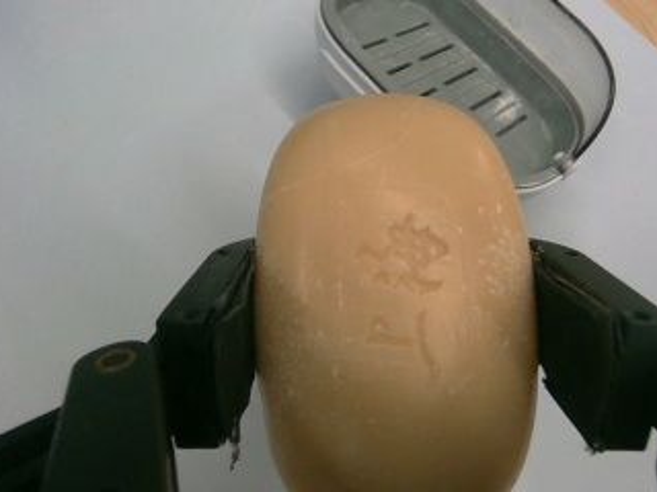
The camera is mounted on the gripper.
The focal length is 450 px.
- How far is the dish near <536, 93> away from pixel <191, 60>?
- About 17.0 cm apart.
- How much distance lies between pixel <403, 214> and pixel <479, 208>, point to point?
- Best guess: 1.3 cm.
- Give me the range from the camera to pixel <479, 208>.
- Close to 7.3 cm.
- What distance separates the dish near <536, 93> from the camera?
- Somewhere near 19.7 cm.
